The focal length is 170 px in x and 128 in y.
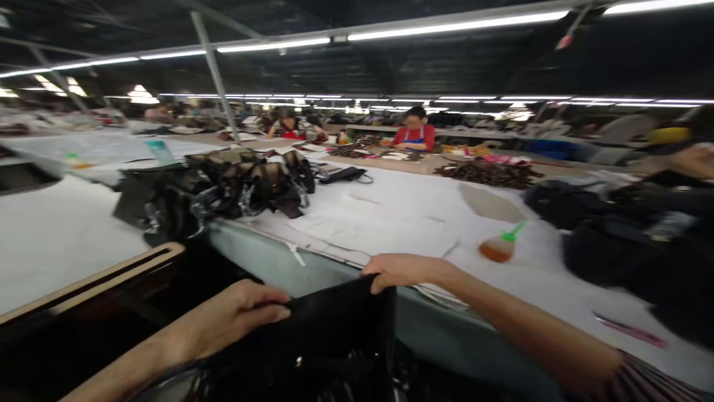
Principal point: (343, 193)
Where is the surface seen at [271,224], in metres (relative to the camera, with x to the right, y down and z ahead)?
(-0.221, 0.125, 0.533)

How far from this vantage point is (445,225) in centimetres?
57.1

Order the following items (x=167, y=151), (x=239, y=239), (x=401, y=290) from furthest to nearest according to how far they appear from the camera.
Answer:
1. (x=167, y=151)
2. (x=239, y=239)
3. (x=401, y=290)

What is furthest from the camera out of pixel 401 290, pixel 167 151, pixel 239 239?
pixel 167 151

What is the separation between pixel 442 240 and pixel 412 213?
6.07 inches

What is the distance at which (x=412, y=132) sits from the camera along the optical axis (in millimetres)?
1714

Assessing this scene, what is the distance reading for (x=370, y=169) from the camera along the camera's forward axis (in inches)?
40.16

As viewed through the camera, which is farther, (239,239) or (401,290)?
(239,239)

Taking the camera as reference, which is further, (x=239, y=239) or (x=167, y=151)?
(x=167, y=151)

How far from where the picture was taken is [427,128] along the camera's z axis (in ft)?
5.60

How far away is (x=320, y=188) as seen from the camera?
80.8 centimetres

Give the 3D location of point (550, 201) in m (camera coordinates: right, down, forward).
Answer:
(0.773, 0.039, 0.641)

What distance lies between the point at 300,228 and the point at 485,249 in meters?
0.51

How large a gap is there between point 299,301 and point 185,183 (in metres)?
0.60

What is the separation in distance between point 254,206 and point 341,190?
352mm

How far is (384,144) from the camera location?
1925 millimetres

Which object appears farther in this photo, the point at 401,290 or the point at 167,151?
the point at 167,151

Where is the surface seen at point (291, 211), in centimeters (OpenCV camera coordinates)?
(-16.4, 7.3, 55.5)

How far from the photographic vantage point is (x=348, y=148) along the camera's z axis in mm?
1407

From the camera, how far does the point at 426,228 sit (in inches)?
21.59

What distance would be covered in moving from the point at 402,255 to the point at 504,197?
0.89 m

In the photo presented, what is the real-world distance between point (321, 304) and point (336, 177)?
2.370ft

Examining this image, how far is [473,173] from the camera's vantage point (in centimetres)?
100.1
